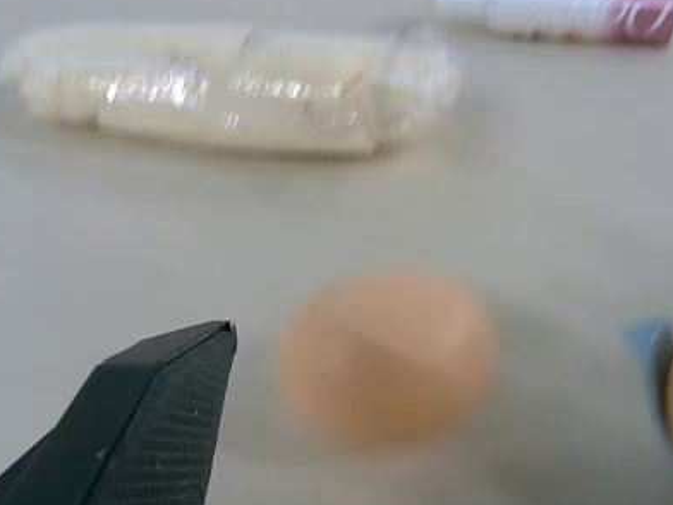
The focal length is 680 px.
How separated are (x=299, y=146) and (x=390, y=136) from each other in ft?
0.13

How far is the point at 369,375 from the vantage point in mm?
147

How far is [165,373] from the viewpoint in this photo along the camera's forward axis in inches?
3.05

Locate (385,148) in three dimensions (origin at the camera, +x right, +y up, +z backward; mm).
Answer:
(22, 46, -307)

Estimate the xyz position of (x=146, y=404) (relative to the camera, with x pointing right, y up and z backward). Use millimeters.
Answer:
(-19, -16, -72)

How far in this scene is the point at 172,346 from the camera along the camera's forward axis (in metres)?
0.09

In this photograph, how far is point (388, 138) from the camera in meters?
0.29

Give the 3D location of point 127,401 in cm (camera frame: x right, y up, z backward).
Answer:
(-2.1, -1.5, -7.1)

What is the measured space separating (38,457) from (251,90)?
0.25 m

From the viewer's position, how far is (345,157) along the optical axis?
30.0 cm

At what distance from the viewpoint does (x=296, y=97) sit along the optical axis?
29.5cm

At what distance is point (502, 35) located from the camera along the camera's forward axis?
1.382ft

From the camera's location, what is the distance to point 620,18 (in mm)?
381

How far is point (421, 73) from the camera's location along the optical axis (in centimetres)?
28.7
